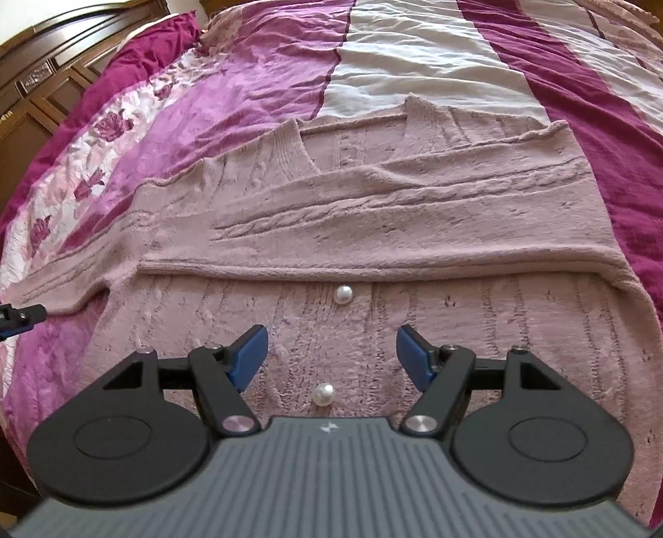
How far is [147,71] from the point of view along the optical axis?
76.4cm

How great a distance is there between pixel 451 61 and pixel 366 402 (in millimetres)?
464

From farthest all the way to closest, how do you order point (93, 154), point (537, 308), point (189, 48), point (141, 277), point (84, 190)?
point (189, 48) → point (93, 154) → point (84, 190) → point (141, 277) → point (537, 308)

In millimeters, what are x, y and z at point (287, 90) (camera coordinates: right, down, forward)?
(-70, -270, 443)

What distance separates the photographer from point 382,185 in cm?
24.0

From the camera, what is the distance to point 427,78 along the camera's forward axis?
0.343 meters

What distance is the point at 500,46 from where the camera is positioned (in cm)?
38.6

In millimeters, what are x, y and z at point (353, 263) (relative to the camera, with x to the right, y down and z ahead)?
(15, 4, 207)

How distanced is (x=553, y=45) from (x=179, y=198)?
0.708m

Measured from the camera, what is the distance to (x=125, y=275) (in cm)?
26.2

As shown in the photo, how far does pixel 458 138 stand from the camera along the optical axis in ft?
0.873

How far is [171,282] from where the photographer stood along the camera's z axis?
0.256 meters

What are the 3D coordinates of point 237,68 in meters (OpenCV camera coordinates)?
(-0.230, -0.467, 0.635)

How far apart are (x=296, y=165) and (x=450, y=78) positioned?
9.45 inches

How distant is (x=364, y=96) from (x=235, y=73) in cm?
42.8

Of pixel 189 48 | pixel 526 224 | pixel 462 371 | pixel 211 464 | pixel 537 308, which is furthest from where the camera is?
pixel 189 48

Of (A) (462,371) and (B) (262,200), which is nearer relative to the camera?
(A) (462,371)

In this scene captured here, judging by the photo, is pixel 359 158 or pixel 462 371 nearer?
pixel 462 371

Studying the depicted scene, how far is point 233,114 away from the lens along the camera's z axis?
1.438ft

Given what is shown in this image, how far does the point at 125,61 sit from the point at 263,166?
0.945 m

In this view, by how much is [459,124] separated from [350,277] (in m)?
0.209

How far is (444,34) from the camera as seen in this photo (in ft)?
1.452
